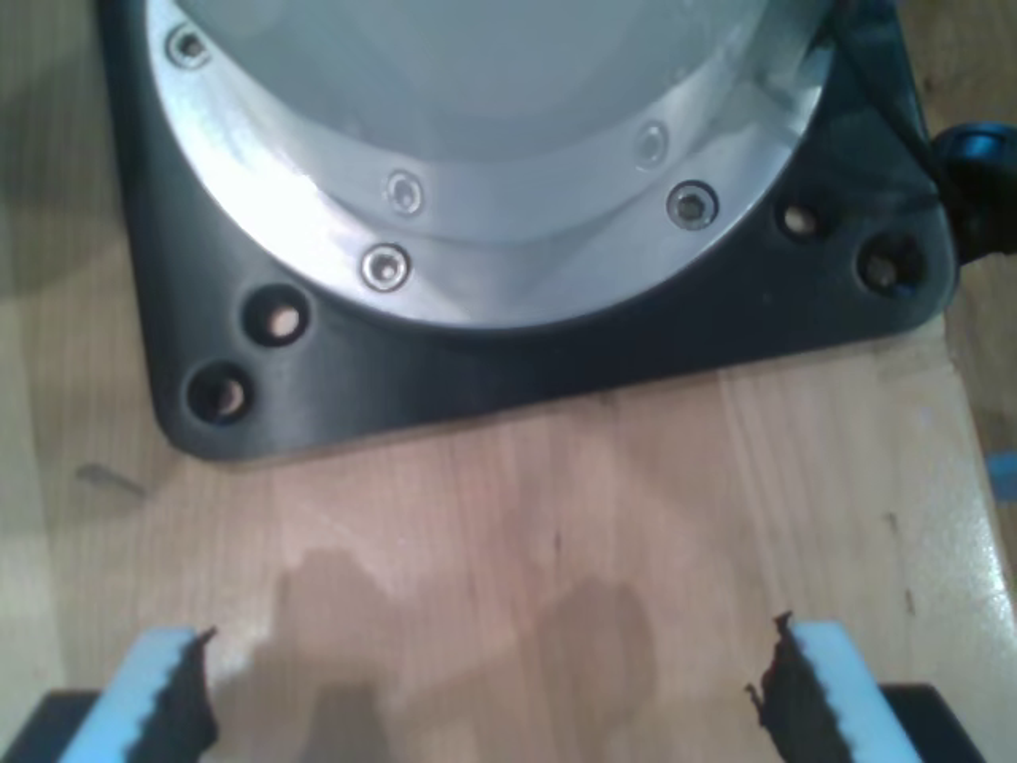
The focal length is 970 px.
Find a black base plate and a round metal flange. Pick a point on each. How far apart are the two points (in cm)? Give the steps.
Black base plate: pixel (768, 294), depth: about 17.3 cm
Round metal flange: pixel (556, 234), depth: about 13.4 cm
Gap across the image: about 4.0 cm
Depth gap = 17.3 - 13.4 = 3.9 cm
Total distance = sqrt(gap across the image^2 + depth gap^2) = sqrt(4.0^2 + 3.9^2) = 5.6 cm
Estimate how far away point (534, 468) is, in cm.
17.7
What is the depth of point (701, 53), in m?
0.091
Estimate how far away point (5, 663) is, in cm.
17.8
